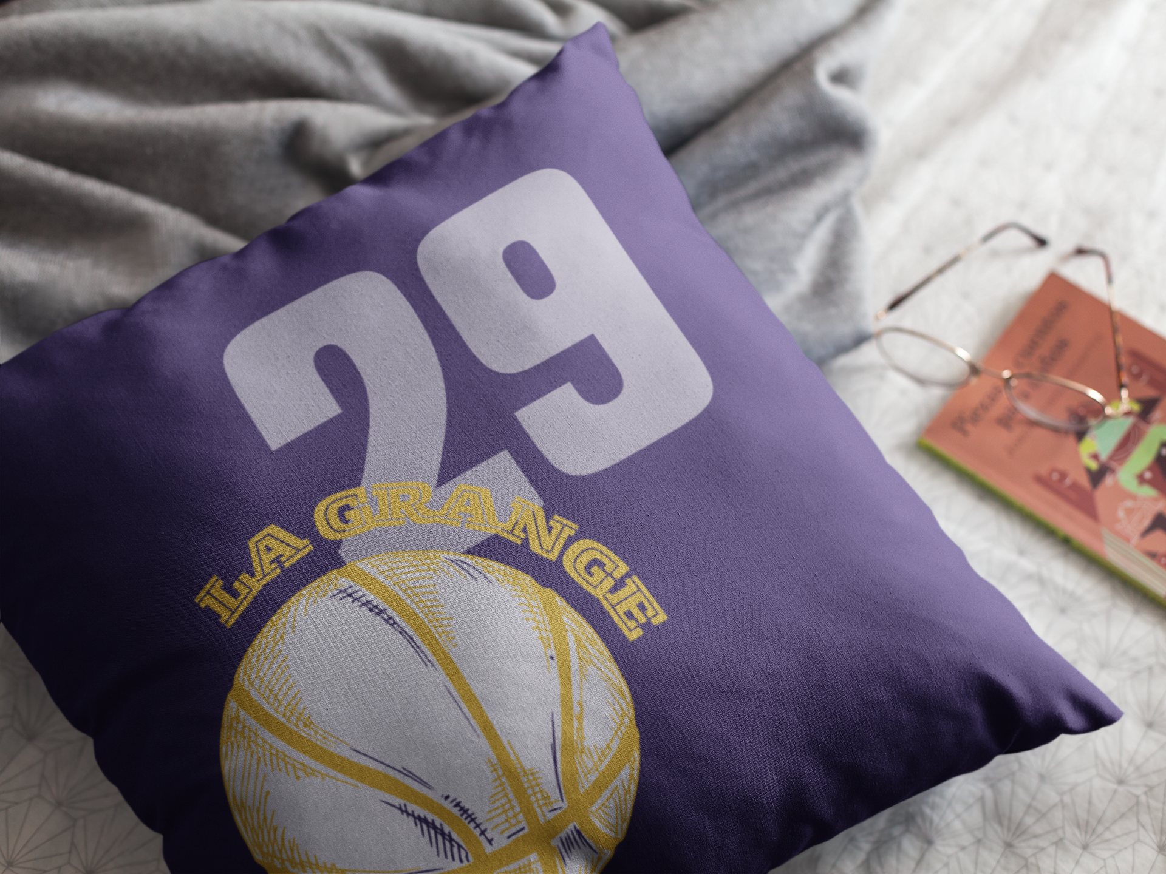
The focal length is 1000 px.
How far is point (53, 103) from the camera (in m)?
0.431
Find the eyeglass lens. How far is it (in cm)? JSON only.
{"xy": [922, 358], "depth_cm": 47.8}
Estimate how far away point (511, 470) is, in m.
0.325
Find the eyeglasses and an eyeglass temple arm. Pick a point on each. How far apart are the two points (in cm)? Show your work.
Eyeglasses: at (1017, 387), depth ≈ 46.8 cm
Eyeglass temple arm: at (959, 260), depth ≈ 49.2 cm
Difference across the image ≈ 6.6 cm
Depth difference = 49.2 − 46.8 = 2.4 cm
Distance = √(difference across the image² + depth difference²) = √(6.6² + 2.4²) = 7.0 cm
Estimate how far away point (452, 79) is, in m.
0.460
